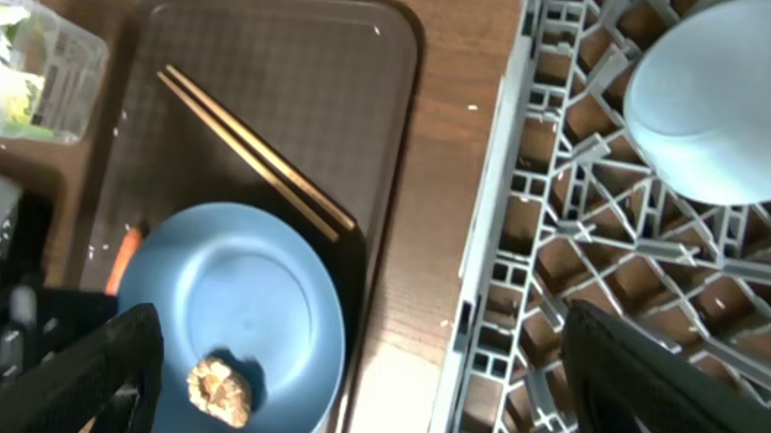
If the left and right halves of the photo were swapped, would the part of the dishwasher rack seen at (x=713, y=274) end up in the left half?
yes
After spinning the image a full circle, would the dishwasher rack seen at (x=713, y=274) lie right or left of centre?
right
